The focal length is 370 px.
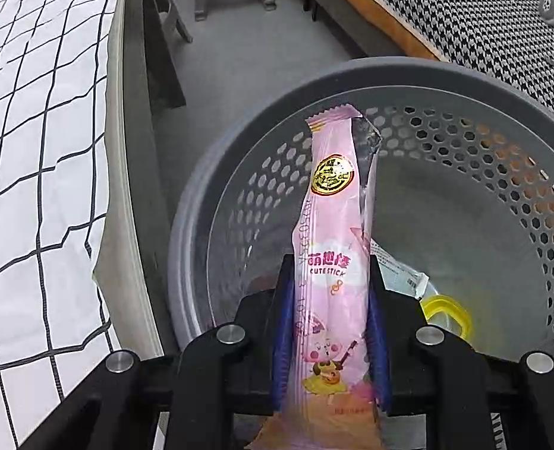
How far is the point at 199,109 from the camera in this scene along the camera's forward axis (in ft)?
3.800

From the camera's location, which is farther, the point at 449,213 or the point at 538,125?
the point at 449,213

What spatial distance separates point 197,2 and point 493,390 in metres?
1.688

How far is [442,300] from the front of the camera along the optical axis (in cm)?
35.2

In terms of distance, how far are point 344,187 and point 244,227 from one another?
0.402 ft

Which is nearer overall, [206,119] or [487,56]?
[487,56]

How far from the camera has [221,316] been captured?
170mm

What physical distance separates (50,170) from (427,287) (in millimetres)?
360

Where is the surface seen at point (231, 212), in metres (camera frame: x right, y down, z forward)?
(-0.026, -0.007, 0.205)

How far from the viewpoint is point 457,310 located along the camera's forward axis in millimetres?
338

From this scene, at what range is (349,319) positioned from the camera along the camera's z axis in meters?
0.097

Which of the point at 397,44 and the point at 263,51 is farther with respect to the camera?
the point at 263,51

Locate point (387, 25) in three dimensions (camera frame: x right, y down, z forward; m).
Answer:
(0.265, -0.493, 0.773)

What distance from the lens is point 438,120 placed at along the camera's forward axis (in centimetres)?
24.0

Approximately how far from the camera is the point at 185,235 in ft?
0.539

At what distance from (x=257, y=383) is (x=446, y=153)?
0.250 metres

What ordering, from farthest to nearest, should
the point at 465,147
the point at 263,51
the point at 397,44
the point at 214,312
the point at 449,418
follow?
the point at 263,51 > the point at 397,44 > the point at 465,147 > the point at 214,312 > the point at 449,418

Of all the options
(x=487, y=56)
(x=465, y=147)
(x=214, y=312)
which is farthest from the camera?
(x=487, y=56)

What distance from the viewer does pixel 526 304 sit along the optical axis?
0.235m

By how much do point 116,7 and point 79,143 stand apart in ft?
0.485

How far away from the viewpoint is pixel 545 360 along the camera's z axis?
0.061 meters

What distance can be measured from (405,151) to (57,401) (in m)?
0.281

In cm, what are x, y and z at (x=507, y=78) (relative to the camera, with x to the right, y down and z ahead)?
(42.2, -26.4, 53.3)
